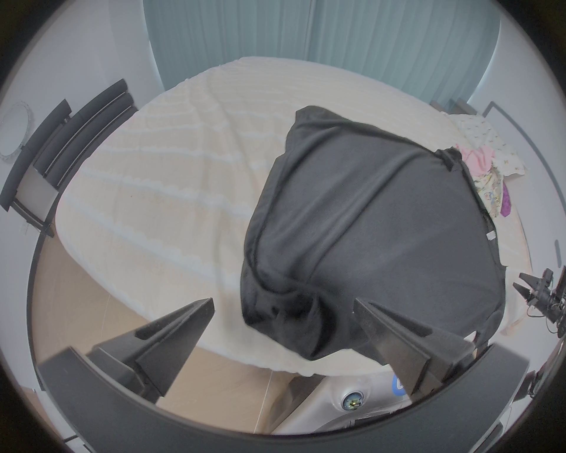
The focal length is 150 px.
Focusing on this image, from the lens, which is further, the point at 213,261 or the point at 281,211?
the point at 281,211

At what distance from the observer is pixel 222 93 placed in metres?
0.333

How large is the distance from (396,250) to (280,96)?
43.0 cm

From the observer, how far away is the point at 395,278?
0.143m

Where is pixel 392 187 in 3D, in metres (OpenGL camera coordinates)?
(0.174, 0.061, -0.206)

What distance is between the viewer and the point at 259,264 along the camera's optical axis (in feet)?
0.458

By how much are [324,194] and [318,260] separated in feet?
0.280

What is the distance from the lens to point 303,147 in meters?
0.218

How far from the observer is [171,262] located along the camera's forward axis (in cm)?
14.1

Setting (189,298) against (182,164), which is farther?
(182,164)

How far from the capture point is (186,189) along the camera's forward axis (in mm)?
182

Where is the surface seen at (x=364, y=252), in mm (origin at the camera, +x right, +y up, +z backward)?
(90, -28, -155)

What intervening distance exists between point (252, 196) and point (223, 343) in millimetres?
161

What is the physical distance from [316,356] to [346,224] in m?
0.140

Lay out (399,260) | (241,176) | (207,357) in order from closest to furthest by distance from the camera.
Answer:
(207,357) → (399,260) → (241,176)

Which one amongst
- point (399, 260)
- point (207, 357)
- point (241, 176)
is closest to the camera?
point (207, 357)

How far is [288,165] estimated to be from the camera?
19.7cm

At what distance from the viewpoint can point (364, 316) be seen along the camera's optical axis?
80 mm

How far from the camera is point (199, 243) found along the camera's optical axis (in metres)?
0.153

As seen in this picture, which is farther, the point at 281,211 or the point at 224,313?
the point at 281,211

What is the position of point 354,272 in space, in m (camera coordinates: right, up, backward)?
(0.074, -0.047, -0.144)

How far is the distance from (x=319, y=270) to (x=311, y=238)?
33 mm

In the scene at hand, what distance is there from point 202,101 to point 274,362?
0.533 m
